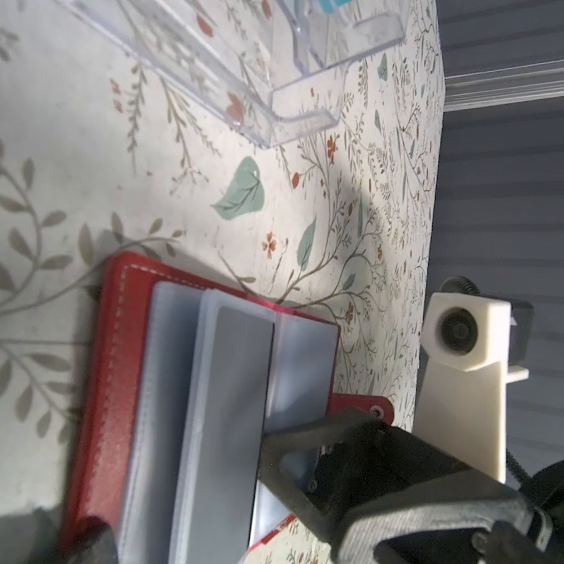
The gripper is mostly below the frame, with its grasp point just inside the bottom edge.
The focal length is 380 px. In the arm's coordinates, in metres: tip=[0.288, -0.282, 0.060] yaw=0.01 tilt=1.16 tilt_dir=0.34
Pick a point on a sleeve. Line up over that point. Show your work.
Sleeve: pixel (209, 435)
Going straight down, the gripper lands at: (183, 509)
Gap right in the image ≈ 0.012 m
Gap up in the image ≈ 0.016 m
Image right, in the arm's axes = (cos(yaw), sin(yaw)) = (cos(0.01), sin(0.01)) = (1.000, 0.010)
Image up, in the arm's axes = (-sin(yaw), cos(yaw)) = (-0.010, 1.000)
Move = gap right × image right + gap up × image up = 0.012 × (1.000, 0.010) + 0.016 × (-0.010, 1.000) = (0.012, 0.016) m
New position = tip + move = (0.288, -0.282) + (0.012, 0.016) = (0.300, -0.266) m
Length of the move = √(0.012² + 0.016²) = 0.02000 m
Already lined up (within 0.02 m)? 0.02000 ≥ 0.02, so no
